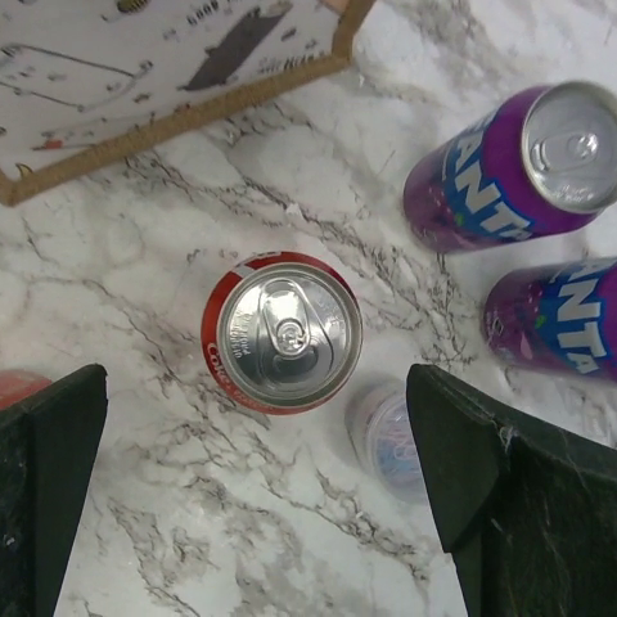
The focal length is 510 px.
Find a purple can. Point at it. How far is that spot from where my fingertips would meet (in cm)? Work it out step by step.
Where the fingertips would meet: at (256, 373), depth ≈ 14.9 cm
Purple can: at (536, 167), depth ≈ 20.3 cm
Ahead = object depth - fingertip depth = 20.3 - 14.9 = 5.4 cm
Right of the fingertips ≈ 11.1 cm
Down from the fingertips ≈ -7.6 cm
Straight-line distance = √(ahead² + right² + down²) = √(5.4² + 11.1² + (-7.6)²) = 14.5 cm
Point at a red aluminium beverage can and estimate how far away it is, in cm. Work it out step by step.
Pixel: (282, 330)
Edge pixels: (281, 252), (281, 414)
Apparent size = 414 - 252 = 162 px
Actual size ≈ 6.1 cm
Depth = focal length · actual size / apparent size = 510 · 6.1 / 162 = 19.2 cm
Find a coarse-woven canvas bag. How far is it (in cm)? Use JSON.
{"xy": [34, 93], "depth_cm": 19.7}
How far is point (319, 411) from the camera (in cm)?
30.6
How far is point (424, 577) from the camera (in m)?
0.317
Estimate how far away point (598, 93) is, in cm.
20.6
